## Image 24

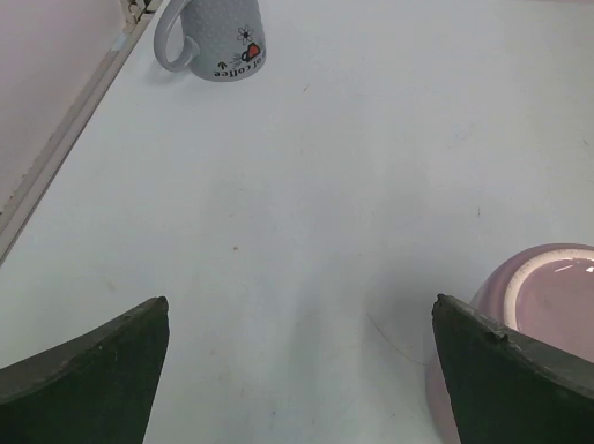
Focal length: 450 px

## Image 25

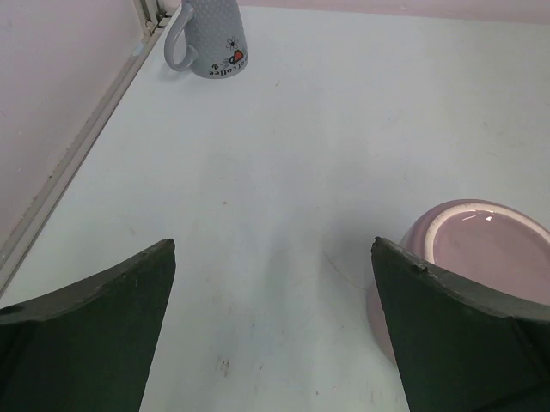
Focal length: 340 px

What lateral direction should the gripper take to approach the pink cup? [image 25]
right
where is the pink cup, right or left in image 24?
right
